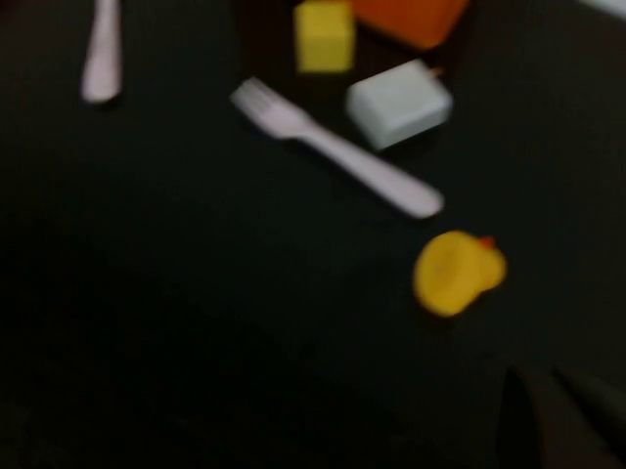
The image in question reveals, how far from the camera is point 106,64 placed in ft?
1.411

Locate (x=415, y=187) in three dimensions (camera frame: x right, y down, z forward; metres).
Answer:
(0.069, -0.040, 0.393)

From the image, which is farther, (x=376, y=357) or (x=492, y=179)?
(x=492, y=179)

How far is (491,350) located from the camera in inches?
13.76

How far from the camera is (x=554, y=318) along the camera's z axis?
361mm

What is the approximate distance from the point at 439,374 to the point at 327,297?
0.079 meters

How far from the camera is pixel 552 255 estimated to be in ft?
1.247

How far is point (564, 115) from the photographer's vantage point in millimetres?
432

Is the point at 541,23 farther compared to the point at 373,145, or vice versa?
the point at 541,23

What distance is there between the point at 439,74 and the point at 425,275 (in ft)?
0.574

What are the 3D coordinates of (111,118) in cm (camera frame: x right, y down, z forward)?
(-13.7, -8.8, 41.0)

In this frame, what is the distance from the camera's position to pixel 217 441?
320 millimetres

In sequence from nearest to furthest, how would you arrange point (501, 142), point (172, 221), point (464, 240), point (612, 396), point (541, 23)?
point (612, 396) → point (464, 240) → point (172, 221) → point (501, 142) → point (541, 23)

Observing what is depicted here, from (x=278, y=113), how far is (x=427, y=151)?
0.108 m

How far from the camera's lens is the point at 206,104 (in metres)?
0.420

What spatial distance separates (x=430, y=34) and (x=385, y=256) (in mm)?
181

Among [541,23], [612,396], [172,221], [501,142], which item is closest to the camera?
[612,396]

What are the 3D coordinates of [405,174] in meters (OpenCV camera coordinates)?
(0.064, -0.050, 0.402)

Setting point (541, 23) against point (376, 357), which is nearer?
point (376, 357)

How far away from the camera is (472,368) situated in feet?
1.129

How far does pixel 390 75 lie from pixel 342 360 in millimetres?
197

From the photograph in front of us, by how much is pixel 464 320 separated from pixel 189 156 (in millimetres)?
207

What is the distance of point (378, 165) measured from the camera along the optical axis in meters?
0.399
